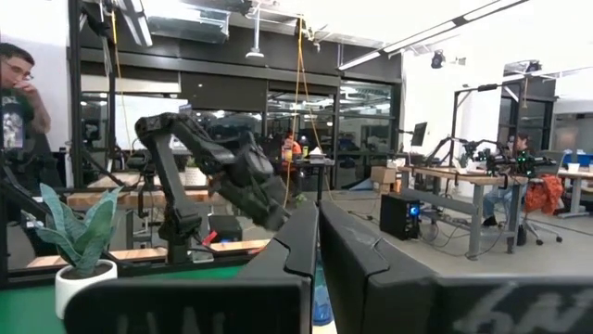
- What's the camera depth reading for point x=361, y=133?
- 5.29 m
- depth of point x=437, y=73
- 4.98 m
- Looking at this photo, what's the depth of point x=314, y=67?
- 5.00 m
